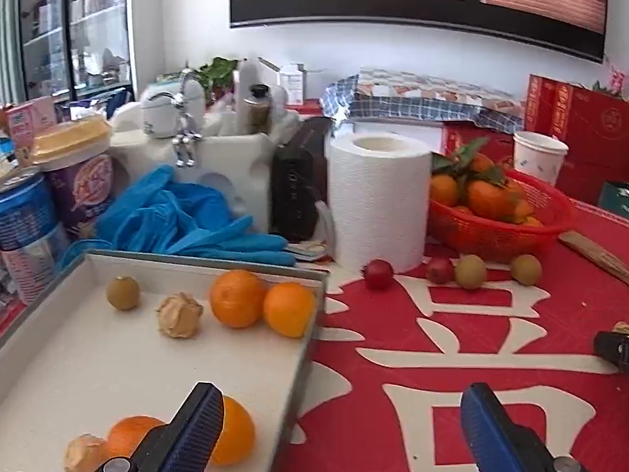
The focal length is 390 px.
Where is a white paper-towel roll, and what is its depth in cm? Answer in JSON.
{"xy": [380, 172], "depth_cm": 25.6}
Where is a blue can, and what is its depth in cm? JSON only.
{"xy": [21, 204], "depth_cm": 21.3}
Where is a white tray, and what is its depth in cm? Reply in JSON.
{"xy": [76, 365], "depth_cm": 21.1}
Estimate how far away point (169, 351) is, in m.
0.229
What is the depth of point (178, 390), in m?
0.204
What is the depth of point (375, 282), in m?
0.284
